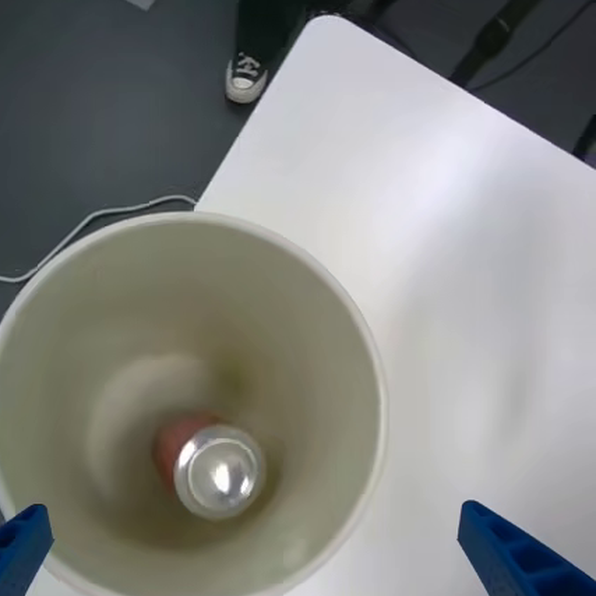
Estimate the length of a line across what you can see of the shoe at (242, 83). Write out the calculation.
Physical size ≈ 11.6 cm
Edge pixels: (233, 102), (254, 61)
Size in the image = sqrt((254 - 233)^2 + (102 - 61)^2) = 46 px
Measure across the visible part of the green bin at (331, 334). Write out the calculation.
Physical size ≈ 20.5 cm
Edge pixels: (39, 276), (327, 548)
Size in the image = sqrt((327 - 39)^2 + (548 - 276)^2) = 396 px
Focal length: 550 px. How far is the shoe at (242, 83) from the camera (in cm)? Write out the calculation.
Depth = focal length * physical size / size in the image = 550 * 11.6 / 46 = 138.7 cm
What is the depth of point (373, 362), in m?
0.303
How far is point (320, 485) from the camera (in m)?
0.342
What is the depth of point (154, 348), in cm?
44.6
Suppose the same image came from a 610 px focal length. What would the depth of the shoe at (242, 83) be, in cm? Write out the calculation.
Depth = focal length * physical size / size in the image = 610 * 11.6 / 46 = 153.8 cm
